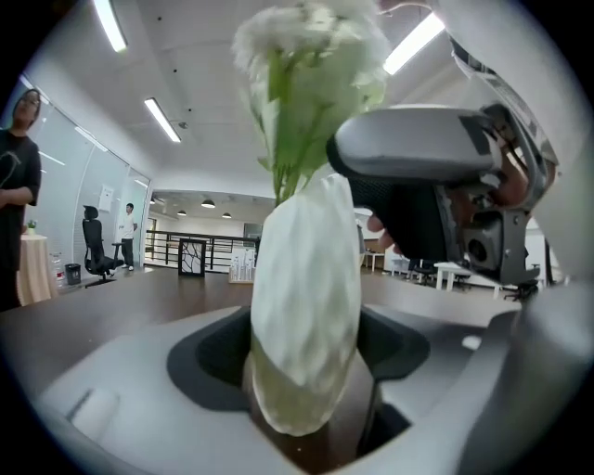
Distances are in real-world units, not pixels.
Euclidean distance the point at column 203, row 124 to the point at column 380, row 279	4401 mm
estimated depth of the point at column 230, row 293	386 mm
more distant of the point at column 398, row 293 / the point at column 197, row 166	the point at column 197, row 166
